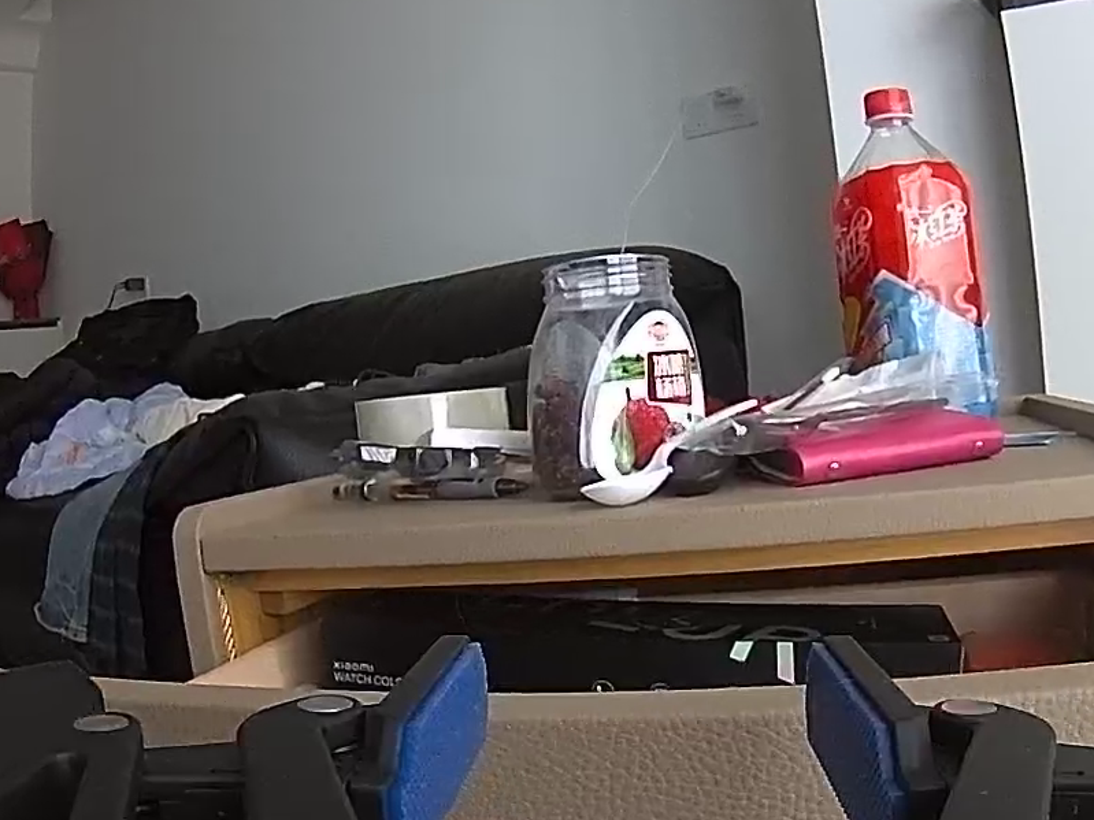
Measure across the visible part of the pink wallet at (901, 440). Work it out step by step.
Physical size ≈ 11.5 cm
Opposite edges: (754, 464), (1000, 425)
Apparent size = sqrt((1000 - 754)^2 + (464 - 425)^2) = 249 px
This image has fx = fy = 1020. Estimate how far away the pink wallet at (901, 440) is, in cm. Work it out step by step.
Distance = focal length * physical size / apparent size = 1020 * 11.5 / 249 = 47.1 cm
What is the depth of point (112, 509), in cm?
132.4
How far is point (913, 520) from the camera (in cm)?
37.2
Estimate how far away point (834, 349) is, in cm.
186.7
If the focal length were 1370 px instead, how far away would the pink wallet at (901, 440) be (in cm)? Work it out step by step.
Distance = focal length * physical size / apparent size = 1370 * 11.5 / 249 = 63.3 cm
